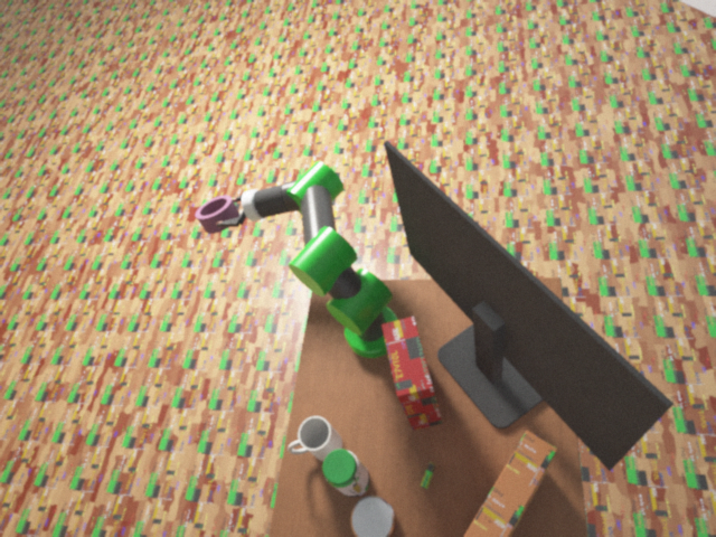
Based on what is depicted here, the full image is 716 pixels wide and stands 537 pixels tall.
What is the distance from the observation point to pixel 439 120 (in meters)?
2.753

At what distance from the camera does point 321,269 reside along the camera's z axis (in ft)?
3.294

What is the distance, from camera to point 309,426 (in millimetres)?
1076

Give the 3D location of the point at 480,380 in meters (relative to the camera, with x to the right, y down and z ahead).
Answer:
(0.261, 0.239, 1.110)

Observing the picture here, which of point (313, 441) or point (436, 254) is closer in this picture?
point (436, 254)

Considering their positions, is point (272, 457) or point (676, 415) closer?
point (676, 415)

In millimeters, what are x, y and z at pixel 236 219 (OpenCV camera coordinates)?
(-295, -118, 1269)

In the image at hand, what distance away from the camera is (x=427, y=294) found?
1.256 metres

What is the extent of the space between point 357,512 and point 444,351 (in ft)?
1.243

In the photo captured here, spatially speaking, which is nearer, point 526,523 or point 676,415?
point 526,523

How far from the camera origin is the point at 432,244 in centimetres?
98.2

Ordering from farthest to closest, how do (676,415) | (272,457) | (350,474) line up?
(272,457), (676,415), (350,474)

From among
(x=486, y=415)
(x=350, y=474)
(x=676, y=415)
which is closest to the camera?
(x=350, y=474)

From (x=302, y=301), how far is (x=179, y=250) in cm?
77.3

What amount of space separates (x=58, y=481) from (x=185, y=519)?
0.611 metres

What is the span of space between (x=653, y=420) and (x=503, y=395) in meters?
0.469

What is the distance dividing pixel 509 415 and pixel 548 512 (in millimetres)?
186

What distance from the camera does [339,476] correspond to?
947 millimetres

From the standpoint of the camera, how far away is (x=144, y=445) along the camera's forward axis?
6.990ft

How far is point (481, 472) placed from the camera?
1024 millimetres

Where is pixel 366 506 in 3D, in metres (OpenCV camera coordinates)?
(0.016, 0.457, 1.004)

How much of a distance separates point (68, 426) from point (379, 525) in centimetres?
182.2

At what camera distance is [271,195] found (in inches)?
49.26
